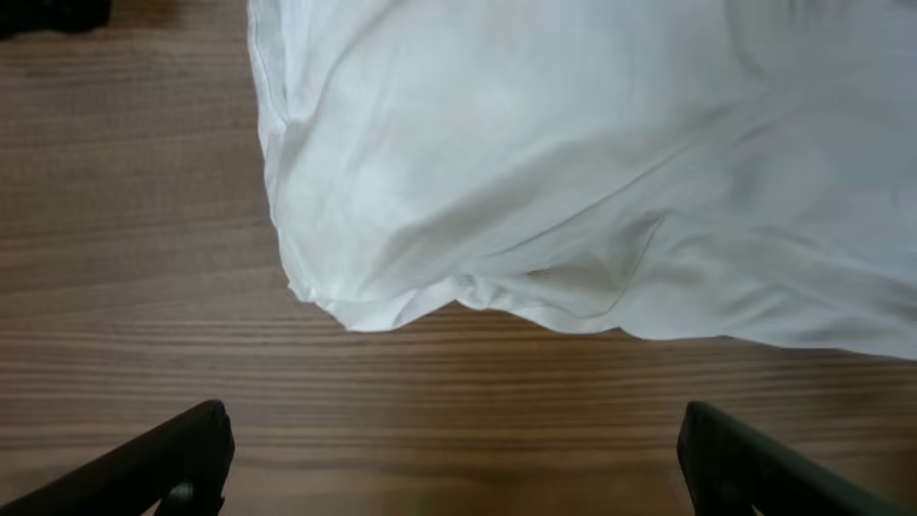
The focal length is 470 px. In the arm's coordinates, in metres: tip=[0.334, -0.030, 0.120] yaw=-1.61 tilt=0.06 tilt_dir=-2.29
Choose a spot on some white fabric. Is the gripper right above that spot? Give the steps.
White fabric: pixel (593, 165)
Spot straight below the gripper: (445, 199)
Offset right in the picture ≈ 0.066 m
Offset up in the picture ≈ 0.015 m
Picture right, in the arm's axes = (cos(yaw), sin(yaw)) = (cos(-1.61), sin(-1.61)) = (-0.039, -0.999)
Picture up, in the arm's axes = (-sin(yaw), cos(yaw)) = (0.999, -0.039)
Move = offset right · picture right + offset up · picture up = 0.066 · (-0.039, -0.999) + 0.015 · (0.999, -0.039) = (0.012, -0.067) m
Target = tip + move = (0.334, -0.030) + (0.012, -0.067) = (0.346, -0.097) m
Distance to move = √(0.012² + (-0.067)²) = 0.068 m
Lined up (within 0.02 m)? 0.068 ≥ 0.02, so no
